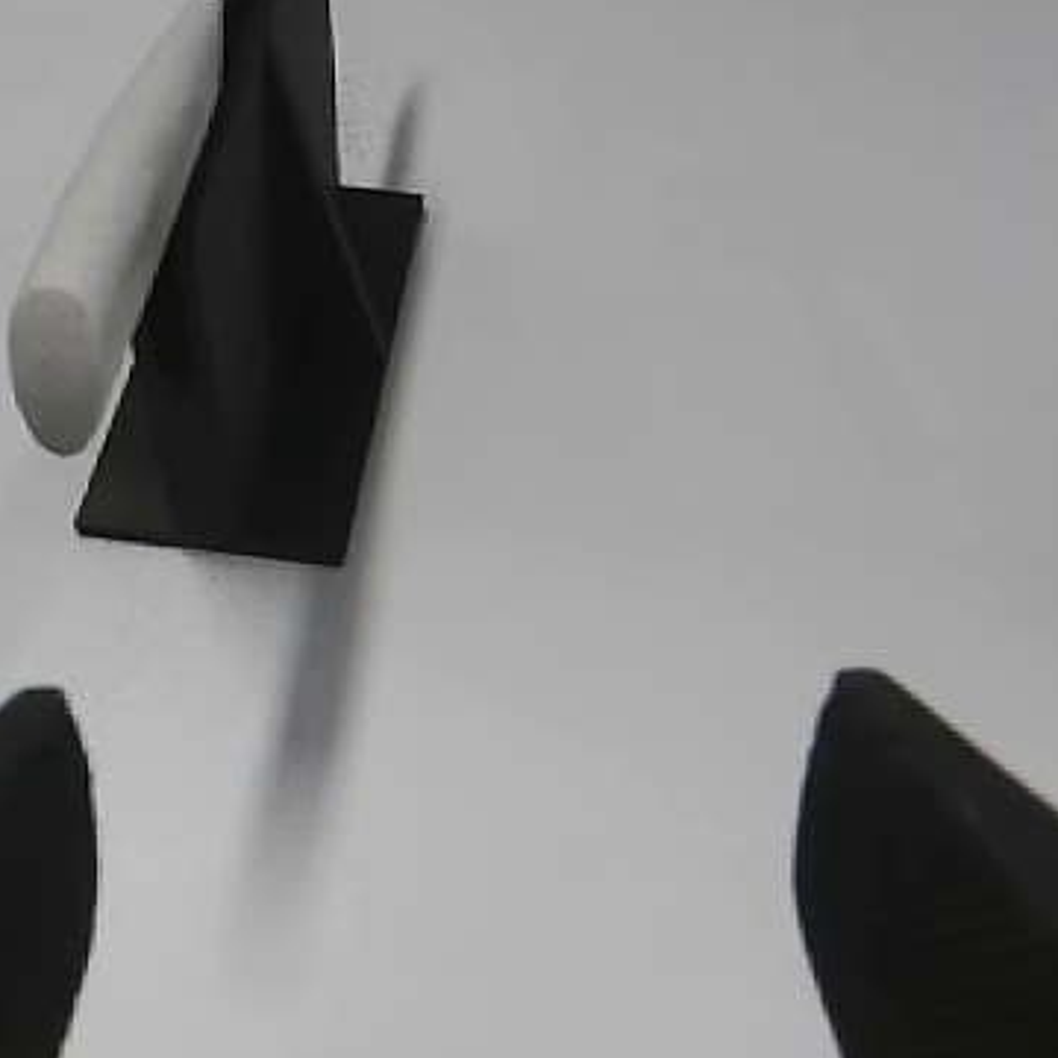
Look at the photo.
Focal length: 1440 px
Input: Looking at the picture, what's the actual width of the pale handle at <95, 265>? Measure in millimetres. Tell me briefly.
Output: The span of the pale handle at <95, 265> from edge to edge is 24 millimetres.
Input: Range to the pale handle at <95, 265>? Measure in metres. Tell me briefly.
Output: The distance between the lens and the pale handle at <95, 265> is 0.287 metres.
